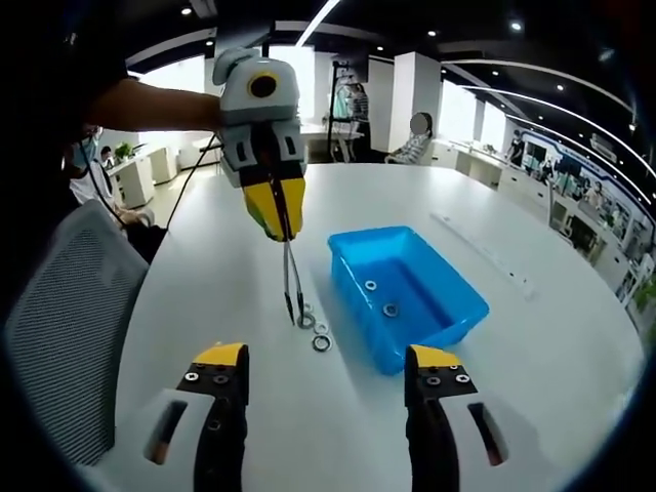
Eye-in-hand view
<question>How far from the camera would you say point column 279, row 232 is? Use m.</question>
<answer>0.149 m</answer>
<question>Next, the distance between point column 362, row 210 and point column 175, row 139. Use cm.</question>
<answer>448.3 cm</answer>
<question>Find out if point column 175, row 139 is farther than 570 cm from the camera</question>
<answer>No</answer>
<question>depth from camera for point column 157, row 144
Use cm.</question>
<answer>282.1 cm</answer>
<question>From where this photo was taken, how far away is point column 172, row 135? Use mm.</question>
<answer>2913 mm</answer>
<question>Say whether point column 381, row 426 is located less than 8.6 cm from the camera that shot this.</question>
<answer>No</answer>
